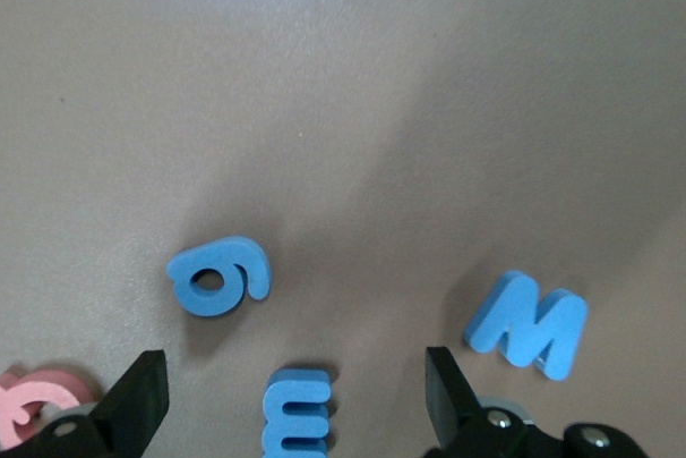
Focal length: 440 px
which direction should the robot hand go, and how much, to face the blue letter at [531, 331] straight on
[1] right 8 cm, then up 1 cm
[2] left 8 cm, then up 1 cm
1
